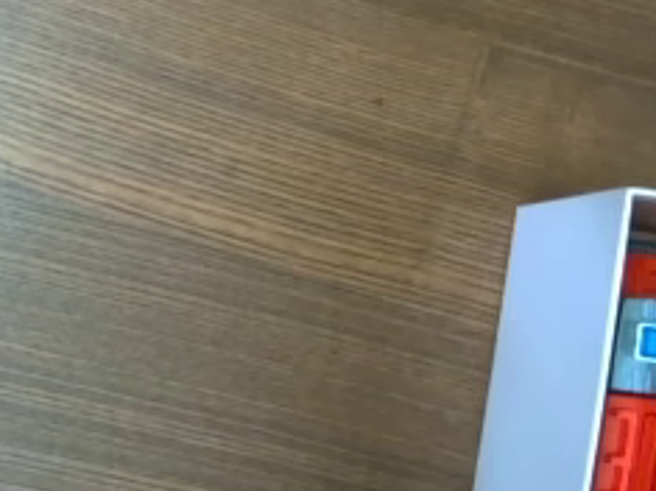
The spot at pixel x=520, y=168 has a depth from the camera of 13.3 in.
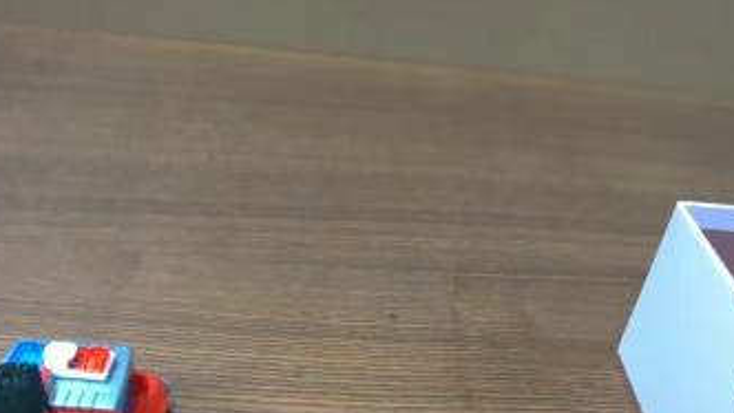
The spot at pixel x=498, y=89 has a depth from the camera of 23.6 in.
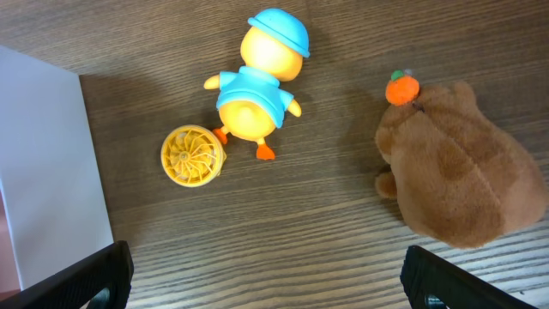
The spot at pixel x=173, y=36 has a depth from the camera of 10.0 in.
